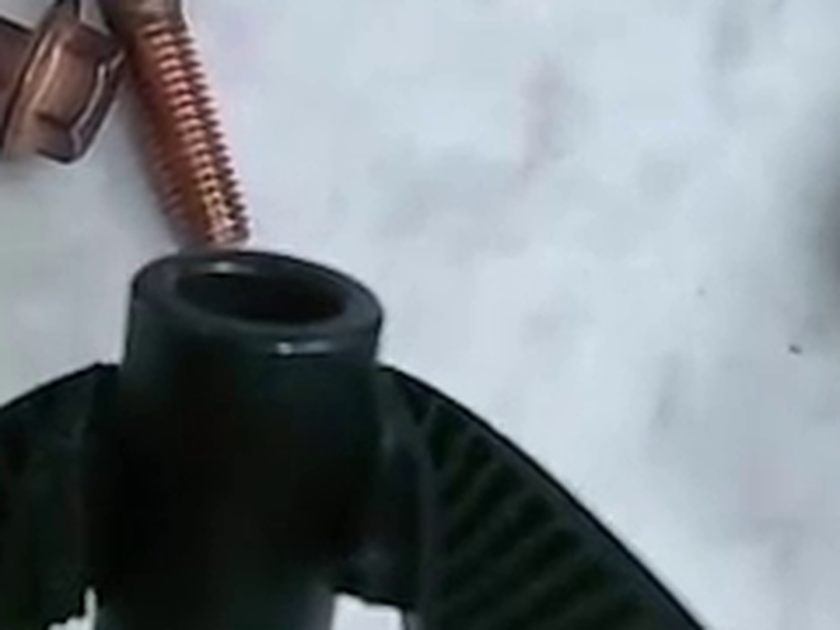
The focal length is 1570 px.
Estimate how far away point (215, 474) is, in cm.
11.9
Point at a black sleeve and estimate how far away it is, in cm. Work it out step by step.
Pixel: (229, 600)
Edges: (109, 496), (373, 526)
Size in pixels = √((373 - 109)² + (526 - 496)²) = 266 px
True size ≈ 2.1 cm
Distance from the camera = focal length · true size / size in pixels = 1570 · 2.1 / 266 = 12.4 cm
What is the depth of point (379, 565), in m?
0.12
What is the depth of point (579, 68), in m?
0.20
